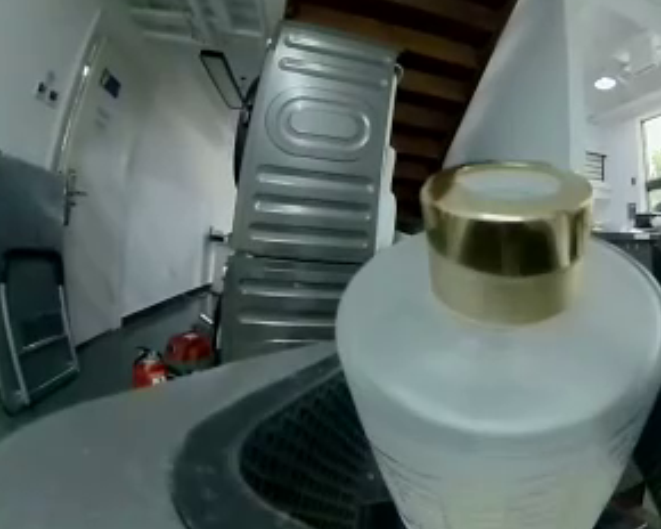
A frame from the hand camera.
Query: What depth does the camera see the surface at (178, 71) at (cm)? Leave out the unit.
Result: 309.2
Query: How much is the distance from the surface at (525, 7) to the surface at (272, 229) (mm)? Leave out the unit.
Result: 1793
